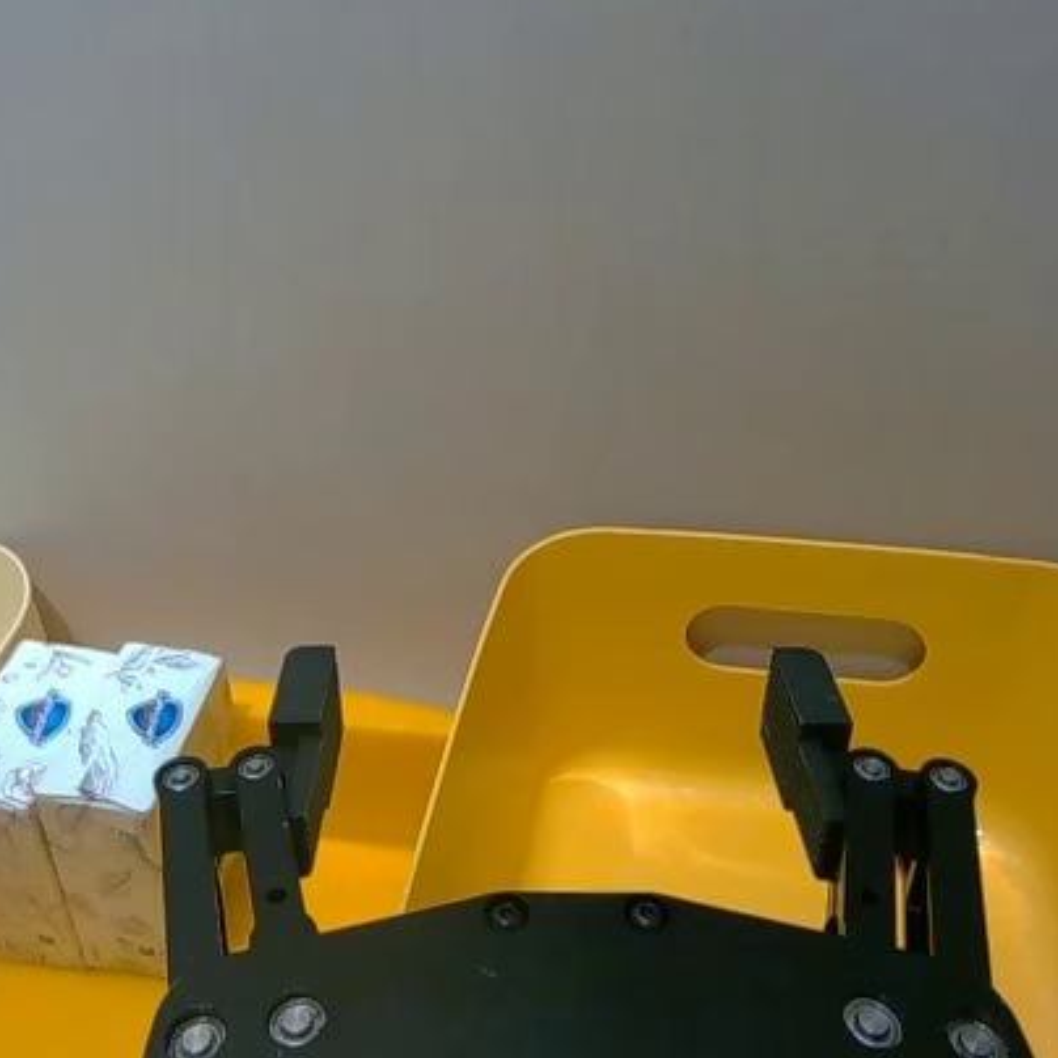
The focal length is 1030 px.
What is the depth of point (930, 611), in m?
0.34
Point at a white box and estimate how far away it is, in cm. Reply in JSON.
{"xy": [163, 708], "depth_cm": 31.4}
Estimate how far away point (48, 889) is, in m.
0.32
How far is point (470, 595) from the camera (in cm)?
38.6
